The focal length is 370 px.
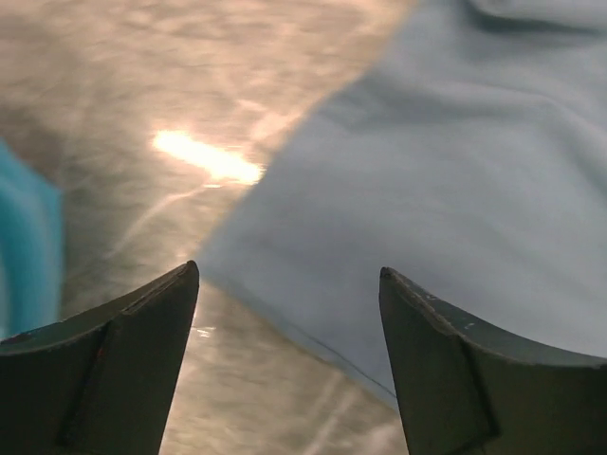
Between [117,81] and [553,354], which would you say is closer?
[553,354]

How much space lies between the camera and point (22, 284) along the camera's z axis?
0.12 m

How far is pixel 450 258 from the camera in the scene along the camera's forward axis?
7.76 inches

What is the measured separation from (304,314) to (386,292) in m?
0.07

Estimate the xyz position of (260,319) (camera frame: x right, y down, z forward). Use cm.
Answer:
(-2.2, 4.6, 19.1)

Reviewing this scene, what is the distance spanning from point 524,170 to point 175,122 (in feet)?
0.60

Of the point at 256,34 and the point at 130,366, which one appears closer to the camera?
the point at 130,366

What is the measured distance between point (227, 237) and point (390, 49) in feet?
0.42

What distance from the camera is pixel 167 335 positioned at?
116 mm

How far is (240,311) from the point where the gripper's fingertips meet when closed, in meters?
0.05

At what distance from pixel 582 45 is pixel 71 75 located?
265 mm

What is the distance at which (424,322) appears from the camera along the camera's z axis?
0.09 meters

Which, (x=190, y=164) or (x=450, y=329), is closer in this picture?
(x=450, y=329)

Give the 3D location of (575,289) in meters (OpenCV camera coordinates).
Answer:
(0.151, 0.033, 0.203)

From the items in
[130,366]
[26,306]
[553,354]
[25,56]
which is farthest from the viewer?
[25,56]

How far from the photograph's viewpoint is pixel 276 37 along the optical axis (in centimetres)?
18.5

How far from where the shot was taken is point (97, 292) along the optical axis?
18.5cm

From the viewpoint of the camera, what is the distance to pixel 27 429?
0.06 m

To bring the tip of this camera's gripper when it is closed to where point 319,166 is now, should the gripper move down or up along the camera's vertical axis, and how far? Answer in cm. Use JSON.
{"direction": "up", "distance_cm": 5.0}

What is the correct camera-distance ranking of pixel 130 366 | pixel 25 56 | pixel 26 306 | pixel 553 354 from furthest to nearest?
pixel 25 56
pixel 26 306
pixel 130 366
pixel 553 354

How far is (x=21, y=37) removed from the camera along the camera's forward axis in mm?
177

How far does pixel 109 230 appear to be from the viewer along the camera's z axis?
0.18 meters

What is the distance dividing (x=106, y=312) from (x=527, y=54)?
229 millimetres

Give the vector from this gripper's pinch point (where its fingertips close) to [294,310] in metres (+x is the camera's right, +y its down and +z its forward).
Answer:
(0.002, 0.024, 0.043)

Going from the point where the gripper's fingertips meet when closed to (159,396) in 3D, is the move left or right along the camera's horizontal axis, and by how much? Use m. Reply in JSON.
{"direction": "left", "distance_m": 0.037}

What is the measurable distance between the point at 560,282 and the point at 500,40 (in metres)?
0.14

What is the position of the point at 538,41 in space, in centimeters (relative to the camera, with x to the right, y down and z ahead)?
(12.6, -10.1, 19.5)
